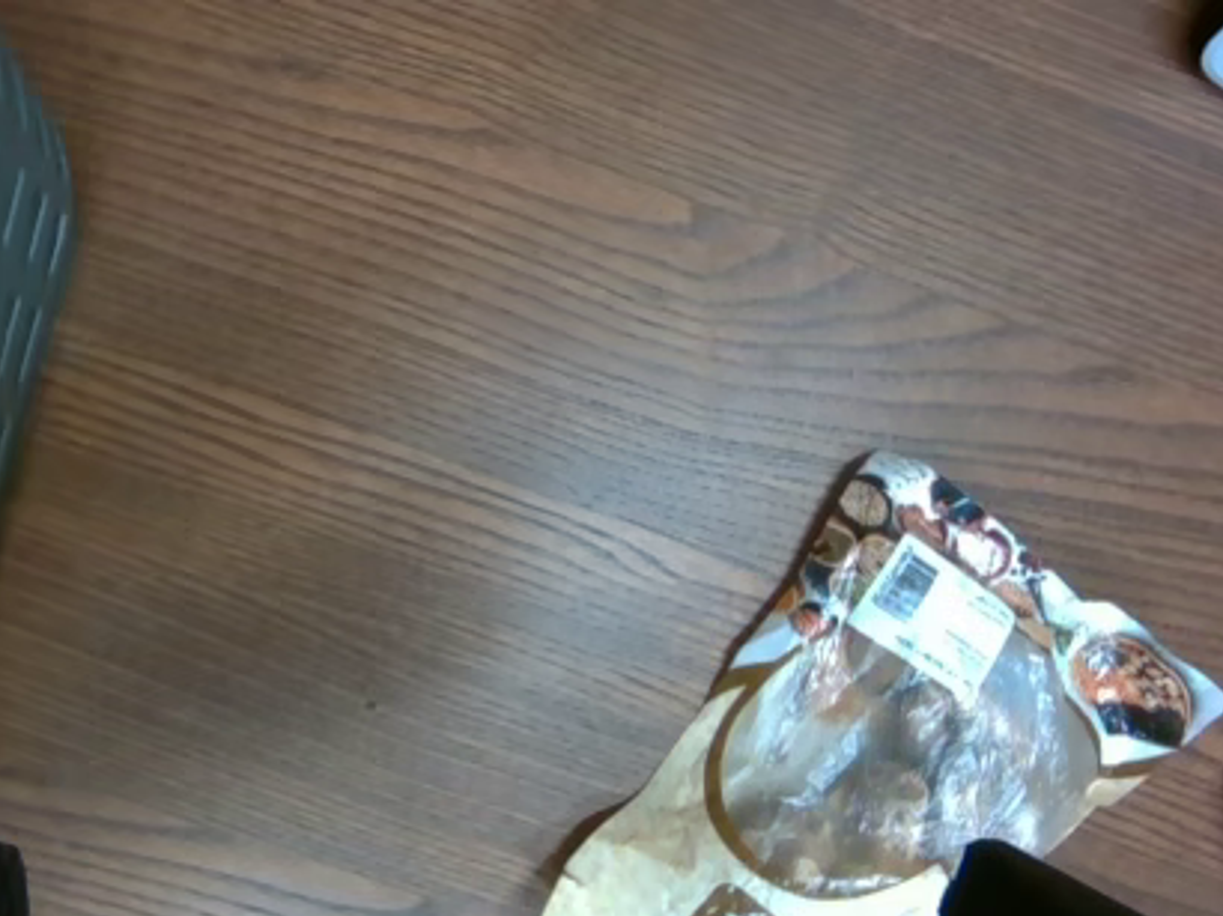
[request] width of the white label more than 9 centimetres?
A) No
B) Yes
[reply] A
[request] In which horizontal direction must the white label be translated to be centred in the frame?
A) left
B) right
[reply] A
